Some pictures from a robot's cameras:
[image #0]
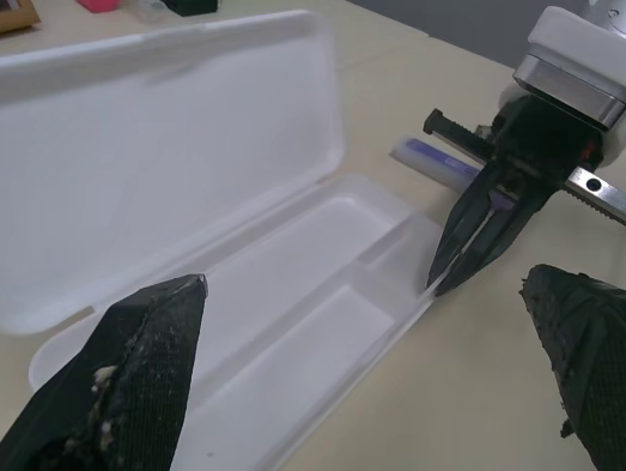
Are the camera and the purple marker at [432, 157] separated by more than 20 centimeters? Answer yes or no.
yes
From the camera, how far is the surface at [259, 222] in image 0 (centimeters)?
around 28.7 centimeters
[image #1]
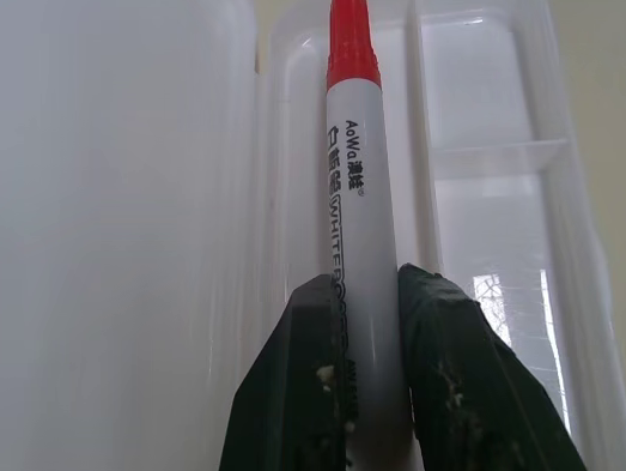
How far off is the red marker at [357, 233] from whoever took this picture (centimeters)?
around 10.0 centimeters
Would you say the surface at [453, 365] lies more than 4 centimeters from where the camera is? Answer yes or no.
yes
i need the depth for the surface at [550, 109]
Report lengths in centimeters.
around 15.2 centimeters
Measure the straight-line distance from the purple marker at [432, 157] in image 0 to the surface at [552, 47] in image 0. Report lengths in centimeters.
around 19.8 centimeters
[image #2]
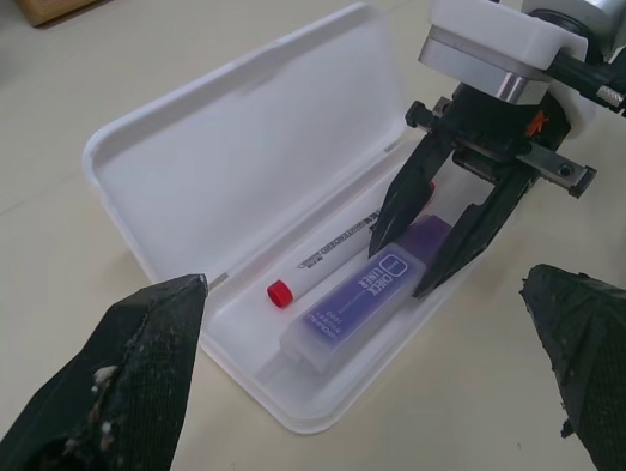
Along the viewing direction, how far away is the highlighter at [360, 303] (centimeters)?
around 22.7 centimeters
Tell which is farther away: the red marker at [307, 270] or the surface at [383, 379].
the red marker at [307, 270]
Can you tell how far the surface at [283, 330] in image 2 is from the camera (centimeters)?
around 24.0 centimeters
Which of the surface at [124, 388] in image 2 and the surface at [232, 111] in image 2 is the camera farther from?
the surface at [232, 111] in image 2
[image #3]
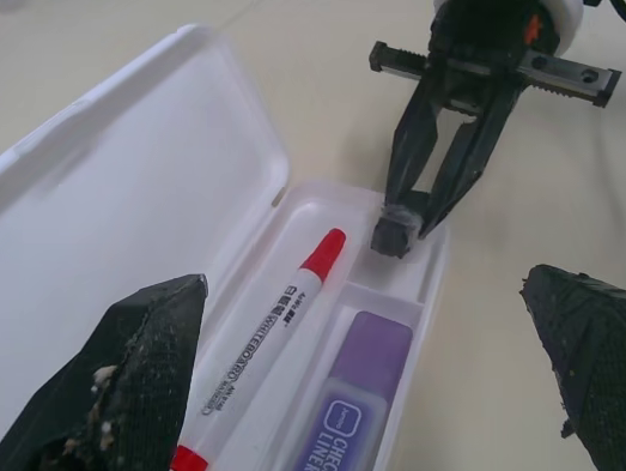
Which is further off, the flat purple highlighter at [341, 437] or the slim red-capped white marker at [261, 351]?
the slim red-capped white marker
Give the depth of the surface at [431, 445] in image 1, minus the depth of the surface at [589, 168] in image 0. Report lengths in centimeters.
-16.6 centimeters
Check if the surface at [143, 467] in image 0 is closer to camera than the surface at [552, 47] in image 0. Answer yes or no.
yes
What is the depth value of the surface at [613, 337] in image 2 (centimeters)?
around 7.1 centimeters
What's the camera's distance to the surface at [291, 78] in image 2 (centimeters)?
around 26.2 centimeters
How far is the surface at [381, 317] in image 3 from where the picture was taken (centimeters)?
around 21.1 centimeters
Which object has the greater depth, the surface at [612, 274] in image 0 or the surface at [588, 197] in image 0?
the surface at [612, 274] in image 0
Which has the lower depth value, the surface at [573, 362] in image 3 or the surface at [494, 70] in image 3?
the surface at [573, 362] in image 3
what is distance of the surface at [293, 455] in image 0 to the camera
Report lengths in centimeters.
around 20.3 centimeters
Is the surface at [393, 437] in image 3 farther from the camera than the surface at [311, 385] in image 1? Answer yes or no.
yes
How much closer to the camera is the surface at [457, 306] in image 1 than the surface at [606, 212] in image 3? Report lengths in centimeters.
18.5 centimeters
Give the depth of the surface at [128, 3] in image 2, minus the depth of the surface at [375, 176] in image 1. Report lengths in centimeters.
44.1 centimeters
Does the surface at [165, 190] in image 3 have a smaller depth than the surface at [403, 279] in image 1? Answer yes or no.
no
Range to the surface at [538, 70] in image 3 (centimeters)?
around 18.7 centimeters
